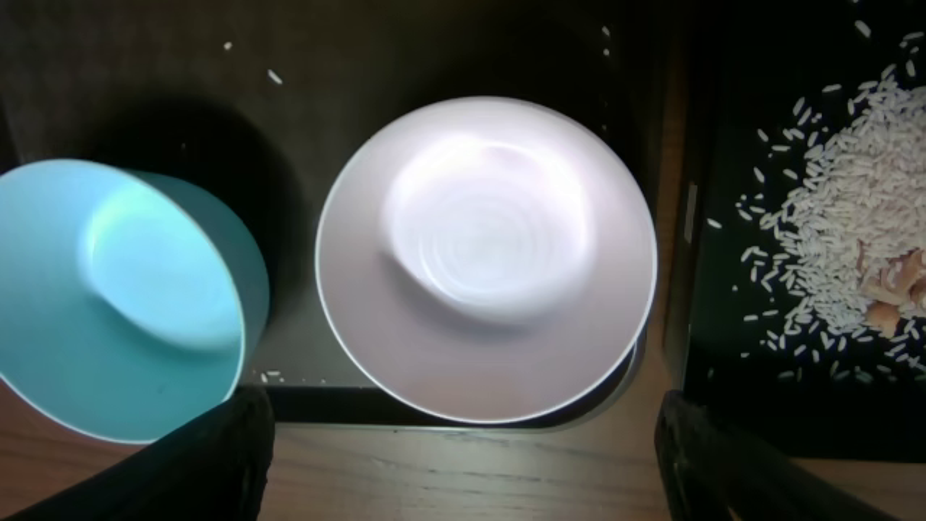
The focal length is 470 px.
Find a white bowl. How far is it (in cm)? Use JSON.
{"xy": [486, 240], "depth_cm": 20.7}
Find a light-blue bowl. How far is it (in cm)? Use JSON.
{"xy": [136, 288], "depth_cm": 22.9}
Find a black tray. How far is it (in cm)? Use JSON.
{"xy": [776, 49], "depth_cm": 17.8}
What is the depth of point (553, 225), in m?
0.202
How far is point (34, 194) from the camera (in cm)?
18.4
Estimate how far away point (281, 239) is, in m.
0.217
